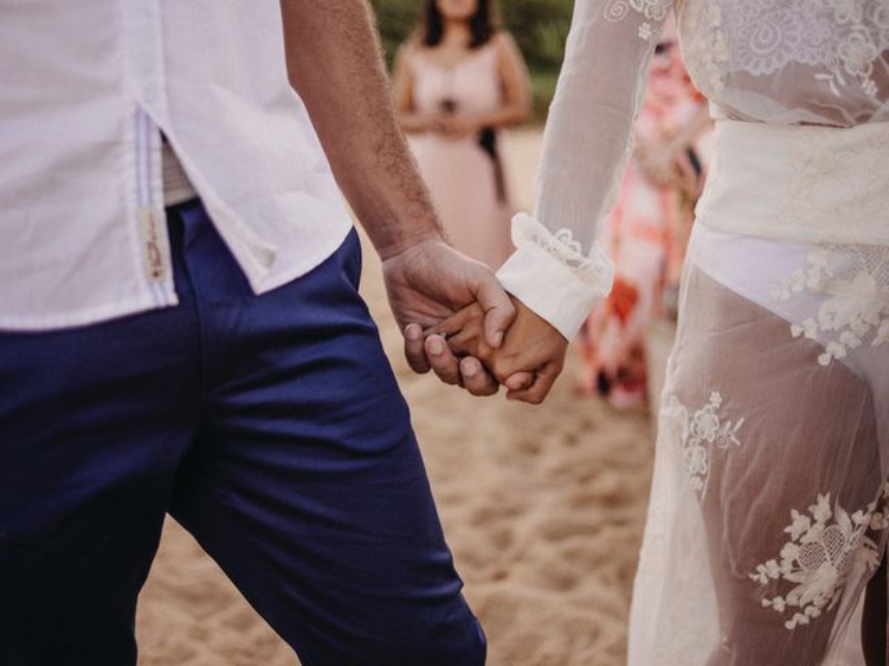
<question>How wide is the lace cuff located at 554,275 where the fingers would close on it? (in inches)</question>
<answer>Something like 3.5 inches.</answer>
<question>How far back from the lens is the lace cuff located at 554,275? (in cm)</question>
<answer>I'd estimate 133.3 centimetres.</answer>
